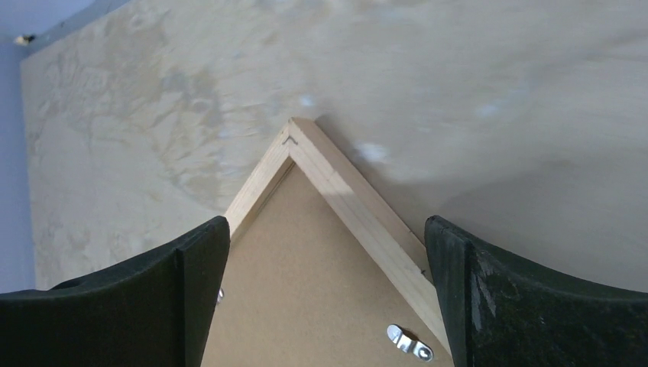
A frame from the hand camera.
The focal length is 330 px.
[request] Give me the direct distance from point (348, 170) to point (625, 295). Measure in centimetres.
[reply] 11.9 centimeters
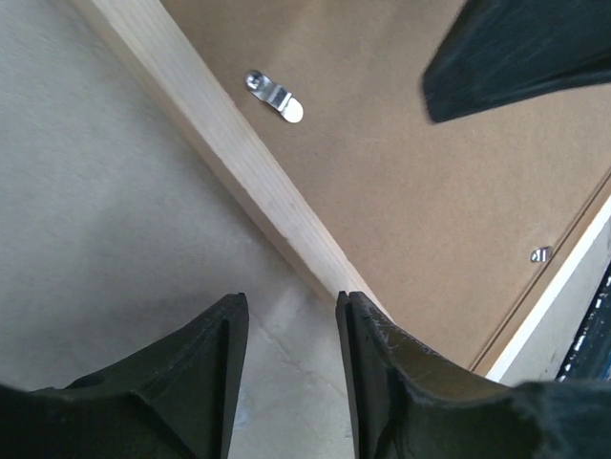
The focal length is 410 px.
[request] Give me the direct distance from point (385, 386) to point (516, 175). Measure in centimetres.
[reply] 18.4 centimeters
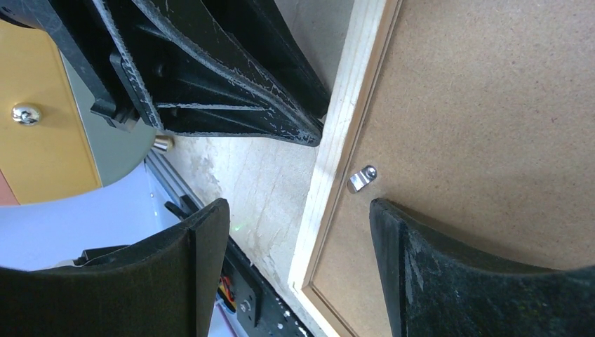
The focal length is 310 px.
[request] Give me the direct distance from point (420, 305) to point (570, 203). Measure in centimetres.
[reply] 5.6 centimeters
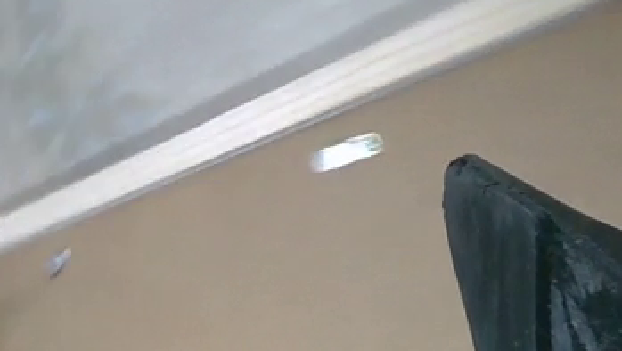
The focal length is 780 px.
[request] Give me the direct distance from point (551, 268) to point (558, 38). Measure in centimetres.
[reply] 14.1 centimeters
